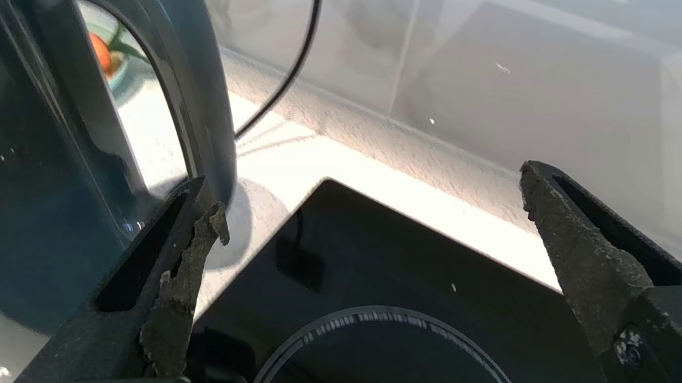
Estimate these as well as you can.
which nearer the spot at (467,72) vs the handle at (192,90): handle at (192,90)
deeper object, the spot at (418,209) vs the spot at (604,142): spot at (418,209)
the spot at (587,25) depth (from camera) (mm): 264
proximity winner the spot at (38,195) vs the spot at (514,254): spot at (38,195)
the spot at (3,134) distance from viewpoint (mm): 160
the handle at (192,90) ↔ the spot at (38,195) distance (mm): 86
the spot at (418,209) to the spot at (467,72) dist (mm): 124
